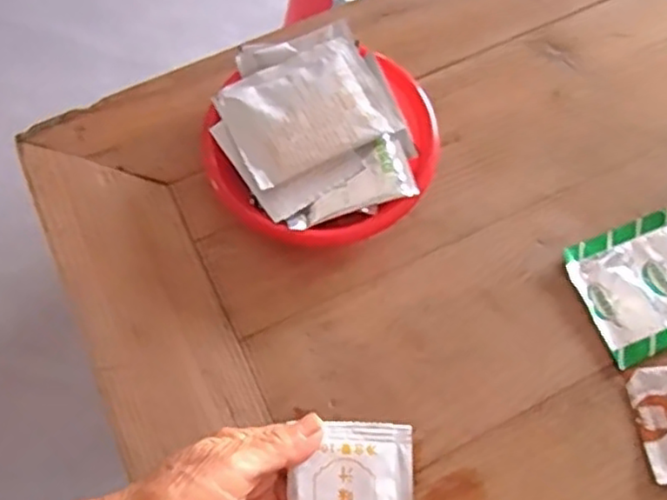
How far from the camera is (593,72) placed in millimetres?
481

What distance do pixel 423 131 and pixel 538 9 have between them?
150 mm

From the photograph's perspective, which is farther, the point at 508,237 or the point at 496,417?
the point at 508,237

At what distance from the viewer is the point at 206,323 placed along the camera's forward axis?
0.41 meters

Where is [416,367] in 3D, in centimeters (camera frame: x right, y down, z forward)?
(4.7, 6.6, 40.0)

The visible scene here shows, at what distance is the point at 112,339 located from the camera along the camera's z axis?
0.40m

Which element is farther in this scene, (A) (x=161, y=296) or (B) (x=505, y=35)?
(B) (x=505, y=35)

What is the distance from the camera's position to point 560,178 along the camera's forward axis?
44.8 cm

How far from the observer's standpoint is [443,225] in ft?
1.42

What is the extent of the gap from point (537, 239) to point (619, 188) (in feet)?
0.22

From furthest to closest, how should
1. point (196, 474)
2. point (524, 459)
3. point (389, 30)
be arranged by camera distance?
point (389, 30), point (524, 459), point (196, 474)

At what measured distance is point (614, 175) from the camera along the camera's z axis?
0.45m

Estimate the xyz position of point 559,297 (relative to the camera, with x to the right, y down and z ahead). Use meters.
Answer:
(0.132, 0.028, 0.416)

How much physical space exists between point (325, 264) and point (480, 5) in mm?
230

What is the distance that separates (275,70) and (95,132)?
0.13 metres

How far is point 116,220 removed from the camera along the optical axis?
43.0 cm

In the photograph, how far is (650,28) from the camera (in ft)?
1.62

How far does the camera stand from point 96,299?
41.2 cm

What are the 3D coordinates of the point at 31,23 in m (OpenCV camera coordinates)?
(-0.783, -0.589, 1.753)

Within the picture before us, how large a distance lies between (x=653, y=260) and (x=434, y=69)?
0.19 meters

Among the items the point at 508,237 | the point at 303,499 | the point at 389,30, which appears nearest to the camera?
the point at 303,499

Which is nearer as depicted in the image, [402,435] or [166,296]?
[402,435]

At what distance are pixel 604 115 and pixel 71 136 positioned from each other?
0.35 meters
